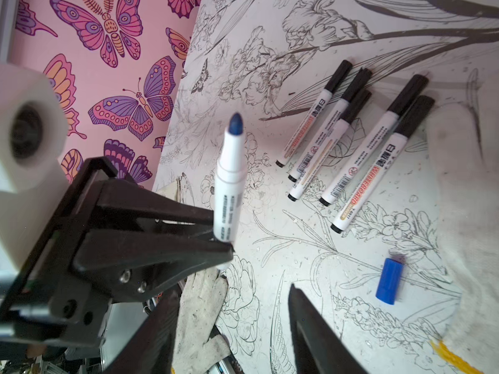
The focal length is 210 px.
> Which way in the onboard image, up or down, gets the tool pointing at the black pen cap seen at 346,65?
up
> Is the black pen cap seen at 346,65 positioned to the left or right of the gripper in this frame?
right
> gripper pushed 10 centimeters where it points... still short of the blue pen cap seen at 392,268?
Nope.
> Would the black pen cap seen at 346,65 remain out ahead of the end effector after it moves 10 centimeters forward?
Yep.
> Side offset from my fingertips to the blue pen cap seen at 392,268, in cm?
13.7 right
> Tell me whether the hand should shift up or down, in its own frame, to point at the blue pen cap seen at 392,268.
down
